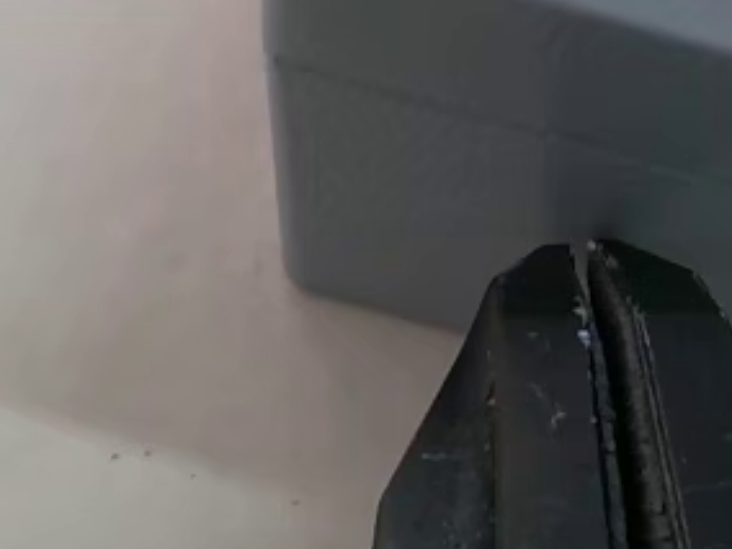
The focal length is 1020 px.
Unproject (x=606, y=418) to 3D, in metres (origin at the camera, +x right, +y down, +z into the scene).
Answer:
(0.017, 0.010, 0.071)

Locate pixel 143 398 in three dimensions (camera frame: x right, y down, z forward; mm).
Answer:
(-25, 14, 120)

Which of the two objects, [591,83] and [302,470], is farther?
[302,470]

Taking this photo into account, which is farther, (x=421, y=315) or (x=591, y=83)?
(x=421, y=315)

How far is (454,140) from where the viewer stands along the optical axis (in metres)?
0.094

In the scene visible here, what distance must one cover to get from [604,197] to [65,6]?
0.095 meters

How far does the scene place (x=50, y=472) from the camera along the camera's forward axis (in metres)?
0.116

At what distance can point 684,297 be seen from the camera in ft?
0.268

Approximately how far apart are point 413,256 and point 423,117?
0.078 ft

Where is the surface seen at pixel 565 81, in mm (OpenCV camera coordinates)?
(17, -16, 84)

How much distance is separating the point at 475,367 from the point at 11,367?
6.4cm

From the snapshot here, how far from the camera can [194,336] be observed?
12.4cm

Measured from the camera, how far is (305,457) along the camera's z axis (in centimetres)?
11.7

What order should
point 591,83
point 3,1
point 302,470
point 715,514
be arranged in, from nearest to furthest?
point 715,514 → point 591,83 → point 302,470 → point 3,1

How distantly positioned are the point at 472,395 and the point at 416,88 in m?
0.029

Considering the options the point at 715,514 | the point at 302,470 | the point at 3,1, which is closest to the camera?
the point at 715,514

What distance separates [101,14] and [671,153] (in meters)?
0.095

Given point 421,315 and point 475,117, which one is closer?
point 475,117

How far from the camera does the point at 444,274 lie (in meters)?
0.114

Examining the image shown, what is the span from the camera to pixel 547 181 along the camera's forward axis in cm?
9.0

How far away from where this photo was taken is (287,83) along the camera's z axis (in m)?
0.094

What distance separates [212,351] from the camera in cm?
12.3

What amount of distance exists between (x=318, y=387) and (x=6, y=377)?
0.115 ft
